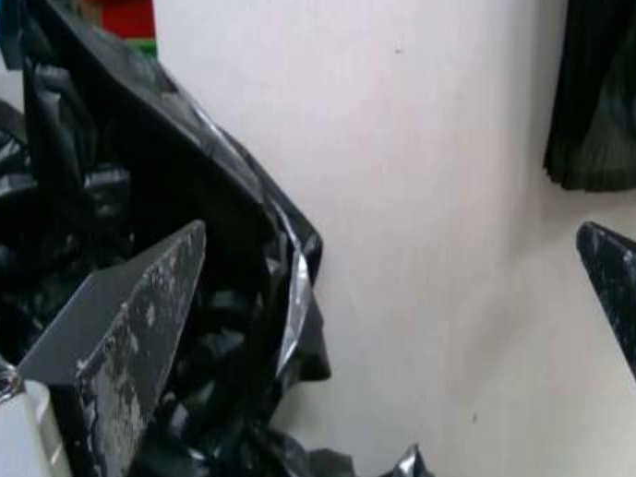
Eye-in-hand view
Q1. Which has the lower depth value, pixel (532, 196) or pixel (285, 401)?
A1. Pretty sure it's pixel (532, 196).

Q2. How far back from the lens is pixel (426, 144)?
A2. It's 484mm away.

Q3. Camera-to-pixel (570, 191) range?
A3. About 460mm.

